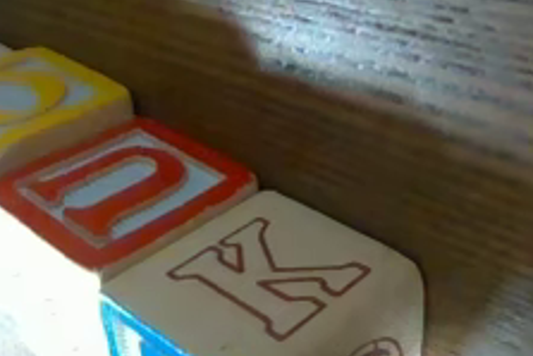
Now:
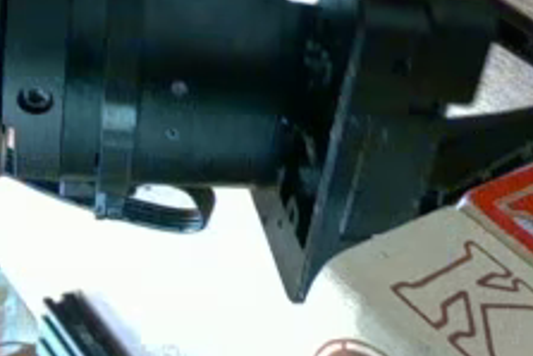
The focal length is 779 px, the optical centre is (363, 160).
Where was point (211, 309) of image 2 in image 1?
out of view
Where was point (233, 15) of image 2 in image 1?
out of view
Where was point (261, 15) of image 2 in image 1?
out of view
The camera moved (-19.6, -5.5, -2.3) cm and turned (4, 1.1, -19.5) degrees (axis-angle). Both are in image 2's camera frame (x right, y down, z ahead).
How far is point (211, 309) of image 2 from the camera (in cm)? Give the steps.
Same point in image 1: out of view, so can't triangulate
Depth: about 40.3 cm
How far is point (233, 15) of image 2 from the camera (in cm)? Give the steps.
Same point in image 1: out of view, so can't triangulate
Depth: about 15.5 cm
